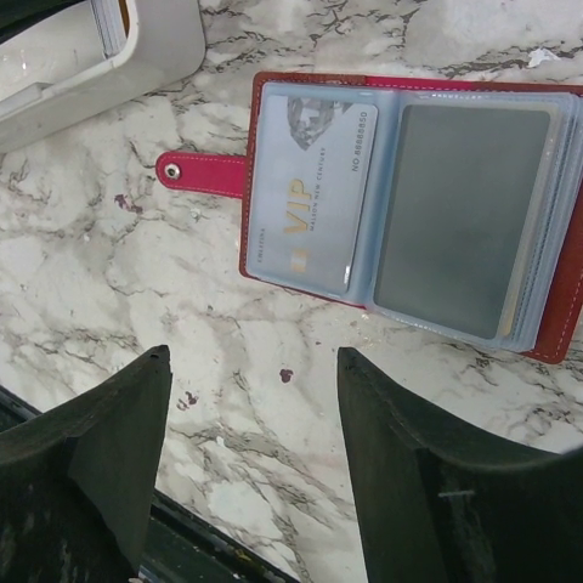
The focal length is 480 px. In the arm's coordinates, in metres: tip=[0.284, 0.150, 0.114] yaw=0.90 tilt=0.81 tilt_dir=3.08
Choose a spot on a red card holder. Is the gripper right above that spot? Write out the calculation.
Red card holder: pixel (182, 170)
Going straight down, the gripper lands at: (355, 299)
Gap right in the picture ≈ -0.105 m
Gap up in the picture ≈ 0.061 m
Picture right, in the arm's axes = (cos(yaw), sin(yaw)) = (cos(0.90), sin(0.90)) = (0.622, 0.783)
Picture up, in the arm's axes = (-sin(yaw), cos(yaw)) = (-0.783, 0.622)
Move = gap right * picture right + gap up * picture up = -0.105 * (0.622, 0.783) + 0.061 * (-0.783, 0.622) = (-0.113, -0.044) m
Target = tip + move = (0.284, 0.150) + (-0.113, -0.044) = (0.171, 0.106) m
Length of the move = sqrt((-0.113)^2 + (-0.044)^2) = 0.121 m
Lined up (within 0.02 m)? 0.121 >= 0.02, so no
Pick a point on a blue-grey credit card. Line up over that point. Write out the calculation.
Blue-grey credit card: pixel (313, 142)
Going straight down, the gripper lands at: (355, 299)
Gap right in the picture ≈ -0.023 m
Gap up in the picture ≈ 0.070 m
Picture right, in the arm's axes = (cos(yaw), sin(yaw)) = (cos(0.90), sin(0.90)) = (0.622, 0.783)
Picture up, in the arm's axes = (-sin(yaw), cos(yaw)) = (-0.783, 0.622)
Move = gap right * picture right + gap up * picture up = -0.023 * (0.622, 0.783) + 0.070 * (-0.783, 0.622) = (-0.069, 0.026) m
Target = tip + move = (0.284, 0.150) + (-0.069, 0.026) = (0.215, 0.176) m
Length of the move = sqrt((-0.069)^2 + 0.026^2) = 0.074 m
Lined up before the move (within 0.02 m)? 0.074 >= 0.02, so no
